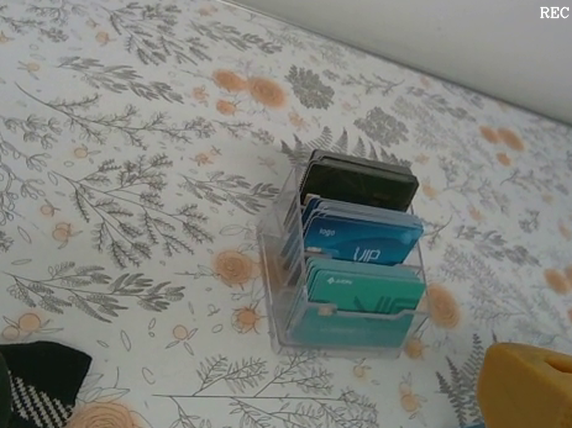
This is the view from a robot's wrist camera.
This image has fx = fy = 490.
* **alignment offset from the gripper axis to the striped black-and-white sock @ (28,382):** 0.11 metres left, 0.12 metres down
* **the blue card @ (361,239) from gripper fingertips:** 0.26 metres
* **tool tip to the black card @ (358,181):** 0.27 metres
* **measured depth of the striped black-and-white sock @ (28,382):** 0.25 metres
